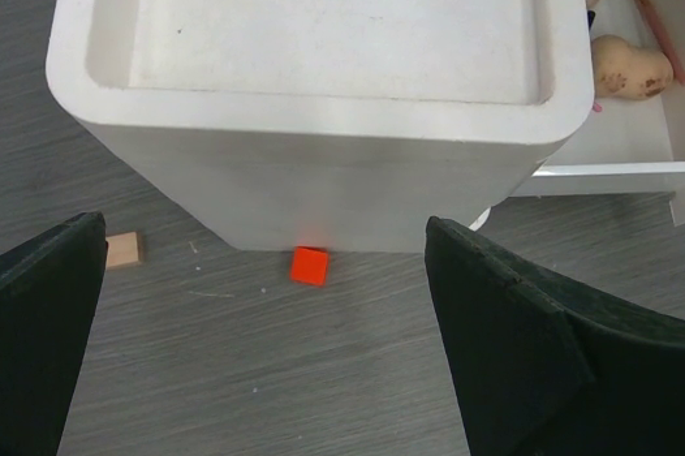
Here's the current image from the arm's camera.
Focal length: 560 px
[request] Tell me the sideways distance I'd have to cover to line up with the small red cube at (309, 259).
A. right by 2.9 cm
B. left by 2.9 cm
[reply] A.
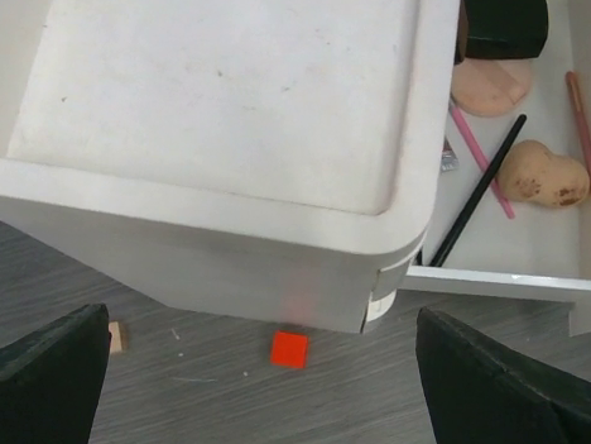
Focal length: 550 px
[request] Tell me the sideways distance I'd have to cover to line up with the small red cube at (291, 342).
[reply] Right by 1.9 cm
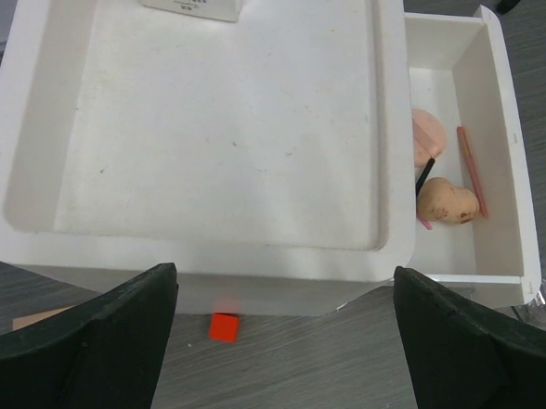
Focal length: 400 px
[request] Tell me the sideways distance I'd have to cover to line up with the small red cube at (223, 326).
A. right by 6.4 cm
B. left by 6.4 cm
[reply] B.
